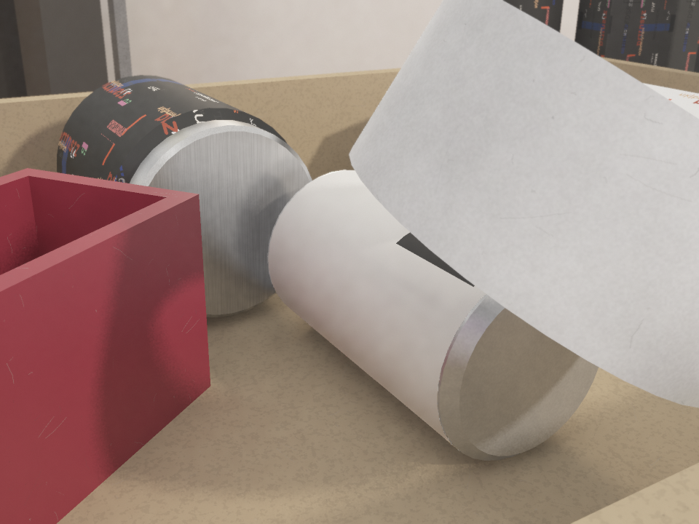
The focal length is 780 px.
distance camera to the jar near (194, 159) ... 0.30 m.
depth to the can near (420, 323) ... 0.23 m.
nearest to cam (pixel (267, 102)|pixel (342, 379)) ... Pixel (342, 379).
